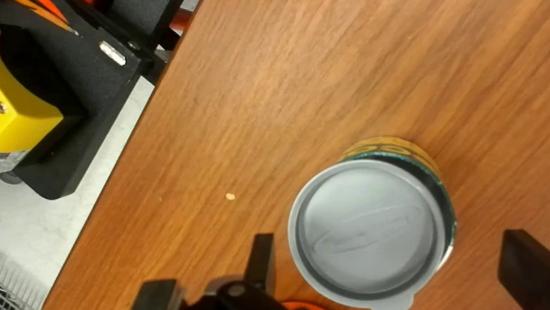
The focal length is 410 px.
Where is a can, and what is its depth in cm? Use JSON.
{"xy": [372, 223], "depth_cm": 18.1}
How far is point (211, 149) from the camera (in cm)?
24.9
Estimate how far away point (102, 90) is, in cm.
30.9
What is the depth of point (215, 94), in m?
0.24
